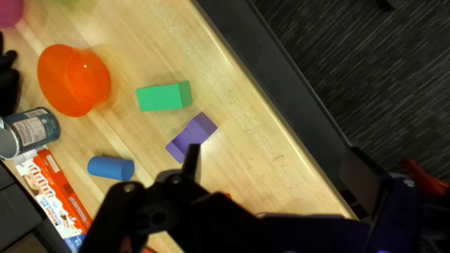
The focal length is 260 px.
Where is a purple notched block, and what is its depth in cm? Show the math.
Location: (200, 128)
Edge pixels: (172, 155), (209, 119)
Apparent span = √((209 − 172)² + (155 − 119)²) = 52 px
Real span ≈ 8.2 cm
Depth = focal length × real span ÷ apparent span = 260 × 8.2 ÷ 52 = 41.0 cm
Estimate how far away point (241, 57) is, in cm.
138.1
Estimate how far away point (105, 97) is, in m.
0.457
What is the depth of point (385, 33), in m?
1.164
